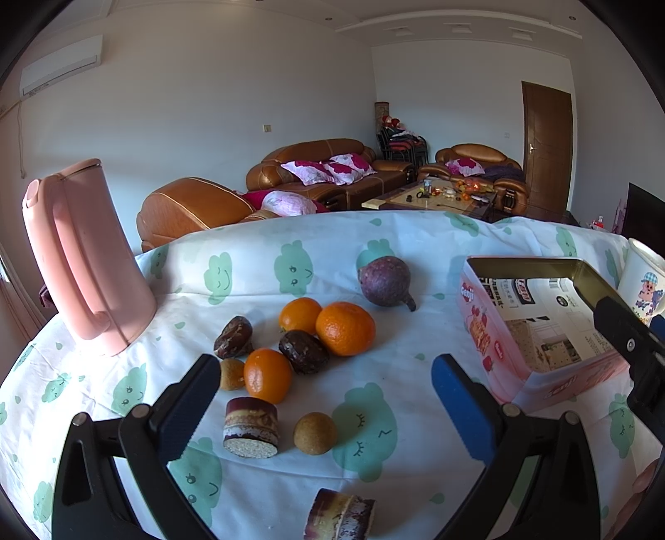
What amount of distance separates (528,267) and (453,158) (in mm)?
3821

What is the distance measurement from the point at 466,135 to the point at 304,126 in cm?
258.6

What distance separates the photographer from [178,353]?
8.30 inches

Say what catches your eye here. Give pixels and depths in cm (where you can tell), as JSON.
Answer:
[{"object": "pink jug", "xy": [83, 258]}, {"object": "tablecloth", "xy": [374, 424], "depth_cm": 14.5}, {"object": "purple passion fruit", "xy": [385, 281], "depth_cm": 22.4}]

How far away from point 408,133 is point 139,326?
4250 mm

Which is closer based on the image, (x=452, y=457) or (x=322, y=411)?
(x=452, y=457)

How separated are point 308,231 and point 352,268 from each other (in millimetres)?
66

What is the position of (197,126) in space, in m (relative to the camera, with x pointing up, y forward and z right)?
(1.463, 1.805, -1.178)

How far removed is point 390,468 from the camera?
11.7 cm

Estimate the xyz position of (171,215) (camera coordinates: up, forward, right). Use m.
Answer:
(0.344, 1.069, -0.761)

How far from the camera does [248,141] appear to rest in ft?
7.486

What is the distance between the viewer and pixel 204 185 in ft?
3.579

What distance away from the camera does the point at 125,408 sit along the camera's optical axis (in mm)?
153

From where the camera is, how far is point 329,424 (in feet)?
0.443

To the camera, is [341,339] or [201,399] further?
[341,339]

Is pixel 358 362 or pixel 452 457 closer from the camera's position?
pixel 452 457

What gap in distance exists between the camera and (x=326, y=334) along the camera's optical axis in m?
0.187

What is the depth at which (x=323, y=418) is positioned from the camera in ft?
0.450
